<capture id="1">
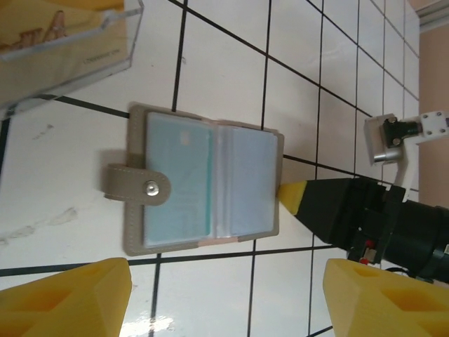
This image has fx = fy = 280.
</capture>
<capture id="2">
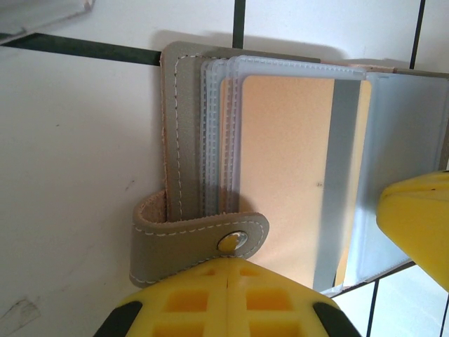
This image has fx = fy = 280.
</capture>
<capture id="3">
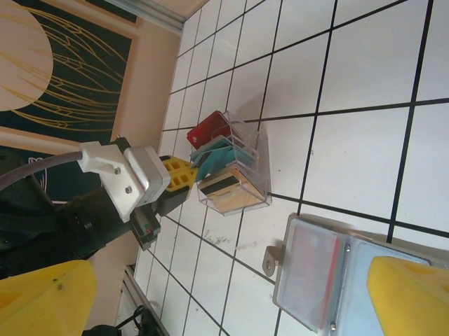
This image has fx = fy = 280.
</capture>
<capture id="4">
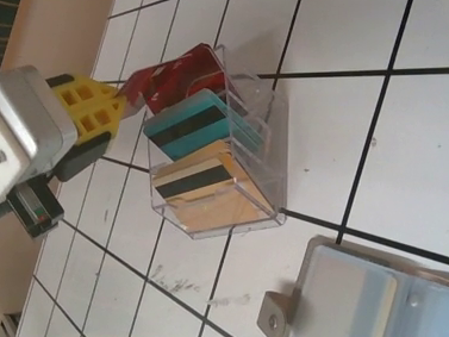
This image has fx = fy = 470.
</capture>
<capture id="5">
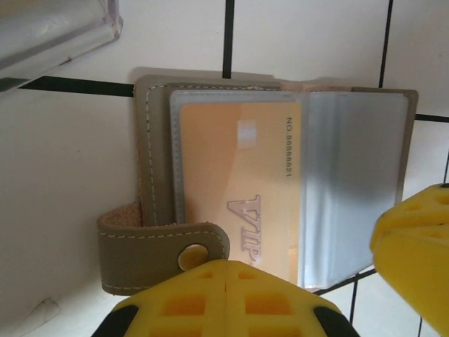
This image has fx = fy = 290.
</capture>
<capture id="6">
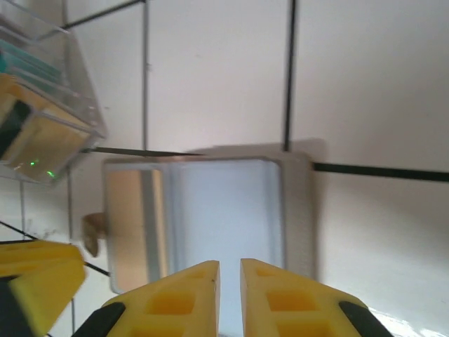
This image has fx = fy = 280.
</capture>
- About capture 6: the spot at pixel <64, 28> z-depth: 23 cm.
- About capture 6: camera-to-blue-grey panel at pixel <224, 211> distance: 15 cm.
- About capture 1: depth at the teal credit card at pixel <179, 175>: 21 cm.
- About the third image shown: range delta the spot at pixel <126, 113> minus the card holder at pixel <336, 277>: 51 cm.
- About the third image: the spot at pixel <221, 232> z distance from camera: 43 cm.
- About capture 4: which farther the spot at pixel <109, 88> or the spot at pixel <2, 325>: The spot at pixel <2, 325>.
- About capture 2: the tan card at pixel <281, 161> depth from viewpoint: 9 cm.
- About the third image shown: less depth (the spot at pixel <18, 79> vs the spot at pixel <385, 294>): The spot at pixel <385, 294>.
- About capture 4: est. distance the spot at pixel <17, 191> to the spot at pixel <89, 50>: 53 cm.
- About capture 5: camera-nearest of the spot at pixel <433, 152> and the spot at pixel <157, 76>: The spot at pixel <157, 76>.
